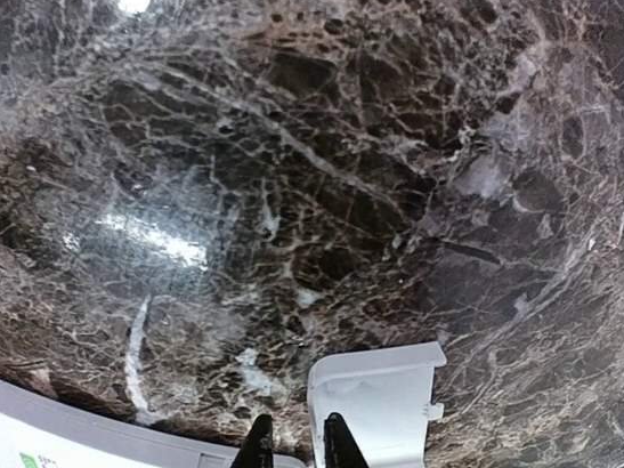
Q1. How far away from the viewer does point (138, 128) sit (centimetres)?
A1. Approximately 8.0 centimetres.

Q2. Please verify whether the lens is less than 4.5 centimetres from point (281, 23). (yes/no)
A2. No.

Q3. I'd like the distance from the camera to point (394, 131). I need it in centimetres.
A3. Approximately 8.2 centimetres.

